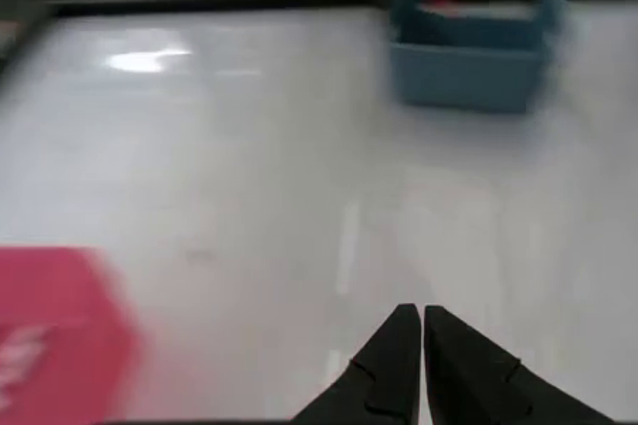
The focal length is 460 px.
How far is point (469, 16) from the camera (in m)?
0.420
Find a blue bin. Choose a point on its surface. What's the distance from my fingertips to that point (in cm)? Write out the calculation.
Where the fingertips would meet: pixel (422, 325), depth ≈ 11.0 cm
Blue bin: pixel (471, 61), depth ≈ 34.9 cm
Forward = object depth - fingertip depth = 34.9 - 11.0 = 23.9 cm
Right of the fingertips ≈ 6.0 cm
Down from the fingertips ≈ -15.9 cm
Total distance = √(forward² + right² + down²) = √(23.9² + 6.0² + (-15.9)²) = 29.3 cm
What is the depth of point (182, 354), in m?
0.270
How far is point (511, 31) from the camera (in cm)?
41.5
